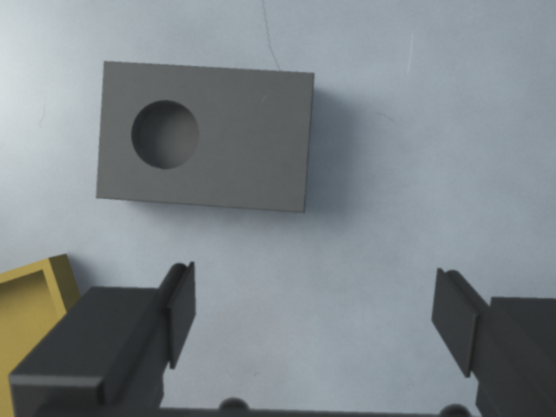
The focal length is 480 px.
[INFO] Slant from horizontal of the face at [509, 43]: 0 deg
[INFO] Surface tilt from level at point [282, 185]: 0 deg
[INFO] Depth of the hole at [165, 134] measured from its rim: 10 mm
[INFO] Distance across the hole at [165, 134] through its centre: 26 mm
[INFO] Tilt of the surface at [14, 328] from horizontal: 0 deg
